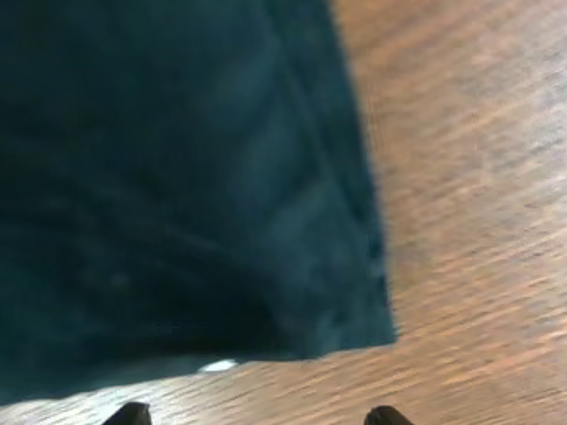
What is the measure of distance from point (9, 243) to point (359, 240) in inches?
3.32

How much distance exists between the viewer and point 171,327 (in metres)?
0.13

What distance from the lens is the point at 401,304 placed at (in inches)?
4.86

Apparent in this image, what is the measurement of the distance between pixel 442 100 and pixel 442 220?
2.5 centimetres

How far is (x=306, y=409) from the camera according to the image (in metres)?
0.14

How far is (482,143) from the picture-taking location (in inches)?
4.15

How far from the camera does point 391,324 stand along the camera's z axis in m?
0.13

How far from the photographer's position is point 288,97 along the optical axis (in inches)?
4.11

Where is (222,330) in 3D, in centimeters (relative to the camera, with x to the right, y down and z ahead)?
(-1.5, 3.0, 13.2)

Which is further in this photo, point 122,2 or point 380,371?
point 380,371

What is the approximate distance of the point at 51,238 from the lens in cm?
12.5

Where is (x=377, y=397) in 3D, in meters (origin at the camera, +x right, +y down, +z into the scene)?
(0.024, 0.048, 0.137)

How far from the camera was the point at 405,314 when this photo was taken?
125mm

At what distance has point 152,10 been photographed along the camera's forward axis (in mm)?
100

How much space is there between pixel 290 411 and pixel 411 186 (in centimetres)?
7.1

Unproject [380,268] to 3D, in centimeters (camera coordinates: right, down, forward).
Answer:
(2.1, 1.3, 12.0)

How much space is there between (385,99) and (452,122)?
0.01m

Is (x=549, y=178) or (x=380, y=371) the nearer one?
(x=549, y=178)

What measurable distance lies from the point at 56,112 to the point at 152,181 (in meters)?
0.02

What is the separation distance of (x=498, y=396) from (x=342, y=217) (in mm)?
63

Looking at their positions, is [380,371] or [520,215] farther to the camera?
[380,371]
